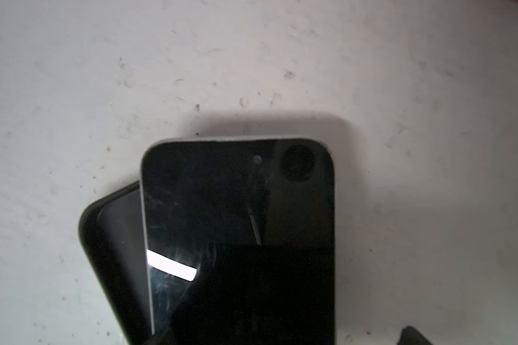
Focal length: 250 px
<question>In the picture, do the jaws of the gripper sit to the left or to the right of the phone at (240, 215)?</question>
<answer>right</answer>
<question>The phone at (240, 215) is fixed in place; which horizontal direction should the case at (114, 254) be shifted to reach it?</question>
<answer>right</answer>
